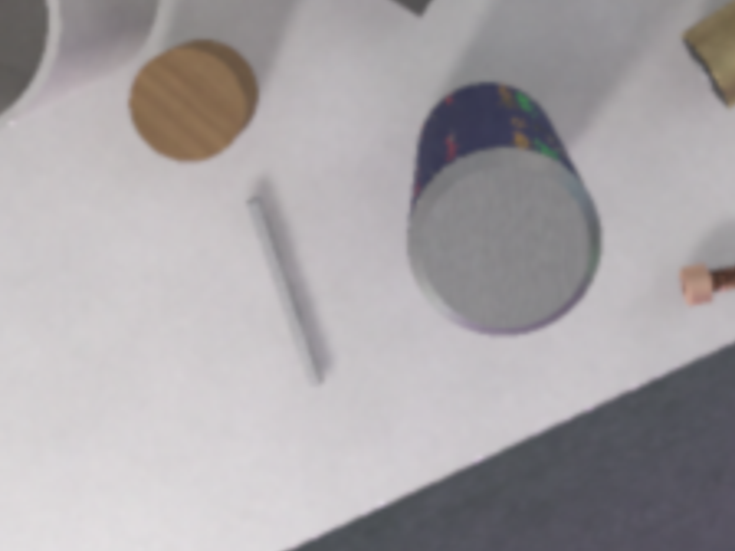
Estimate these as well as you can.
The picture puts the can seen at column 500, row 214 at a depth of thirty centimetres.
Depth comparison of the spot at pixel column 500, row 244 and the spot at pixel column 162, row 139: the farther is the spot at pixel column 162, row 139.
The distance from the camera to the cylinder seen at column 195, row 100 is forty centimetres.
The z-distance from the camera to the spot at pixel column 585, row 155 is forty-three centimetres.
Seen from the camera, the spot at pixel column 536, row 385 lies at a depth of forty-six centimetres.
